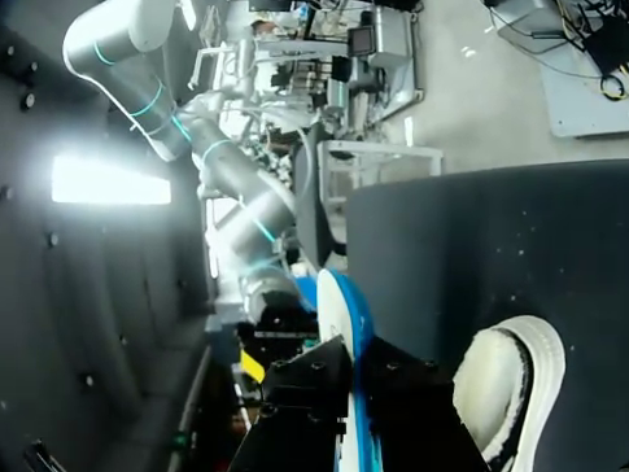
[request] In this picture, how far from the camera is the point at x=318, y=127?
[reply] 1.27m
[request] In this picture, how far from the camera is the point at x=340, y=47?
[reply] 1.65m
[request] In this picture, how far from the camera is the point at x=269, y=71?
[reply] 3.24m
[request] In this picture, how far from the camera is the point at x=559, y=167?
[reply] 0.13m
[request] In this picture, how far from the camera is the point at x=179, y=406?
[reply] 3.10m
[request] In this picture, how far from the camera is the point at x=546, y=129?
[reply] 0.66m
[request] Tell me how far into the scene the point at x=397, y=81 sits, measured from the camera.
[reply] 1.65m
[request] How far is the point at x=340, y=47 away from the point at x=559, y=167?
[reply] 2.01m
